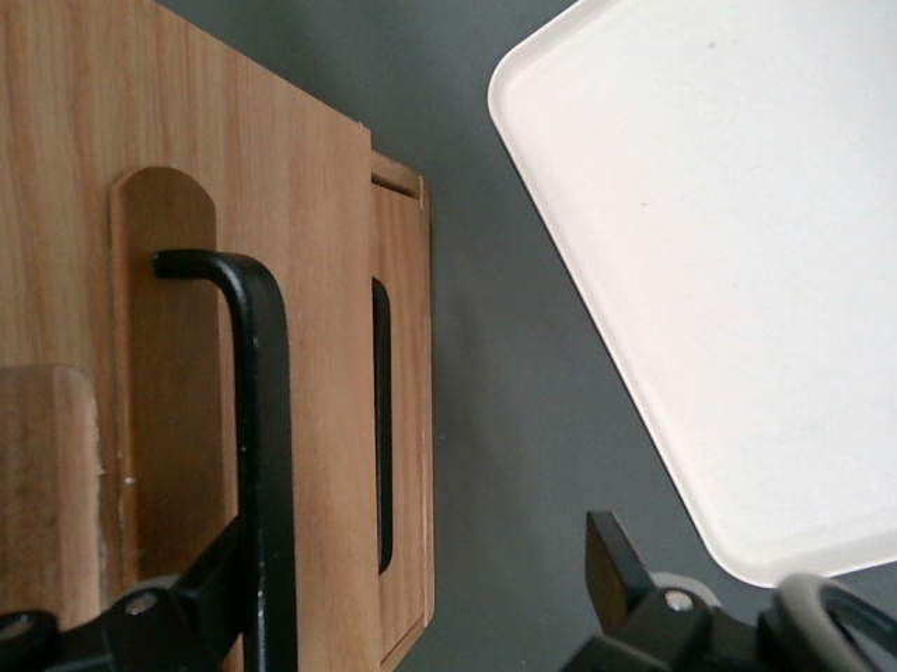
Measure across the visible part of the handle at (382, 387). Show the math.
True size: about 15.7 cm
Edges: (380, 281), (387, 567)
Size in the image = sqrt((387 - 380)^2 + (567 - 281)^2) = 286 px
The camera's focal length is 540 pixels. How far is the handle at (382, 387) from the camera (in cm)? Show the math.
Distance = focal length * true size / size in the image = 540 * 15.7 / 286 = 29.6 cm
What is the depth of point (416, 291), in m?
0.39
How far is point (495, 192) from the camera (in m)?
0.39
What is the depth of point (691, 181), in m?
0.34
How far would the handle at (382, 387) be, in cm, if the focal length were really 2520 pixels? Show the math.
Distance = focal length * true size / size in the image = 2520 * 15.7 / 286 = 138.3 cm
